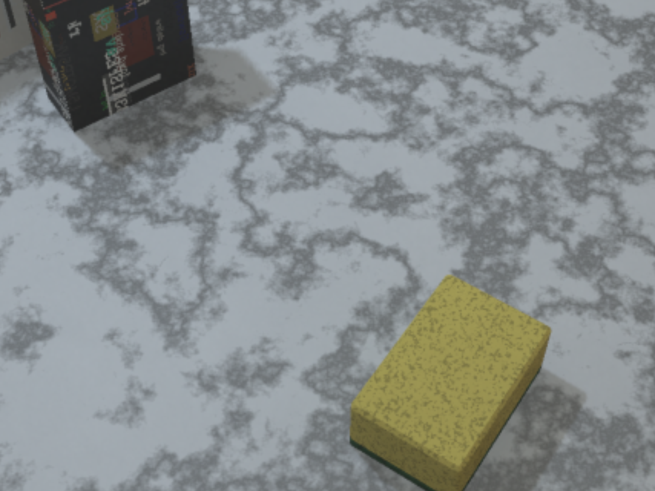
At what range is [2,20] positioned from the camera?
0.750m

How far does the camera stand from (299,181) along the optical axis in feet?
2.328

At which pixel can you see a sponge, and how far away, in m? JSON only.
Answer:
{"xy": [448, 388], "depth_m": 0.578}

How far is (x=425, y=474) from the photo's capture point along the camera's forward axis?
57.6cm

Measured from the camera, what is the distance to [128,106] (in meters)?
0.745

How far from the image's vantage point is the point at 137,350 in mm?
638

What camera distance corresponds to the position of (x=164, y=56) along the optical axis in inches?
28.85
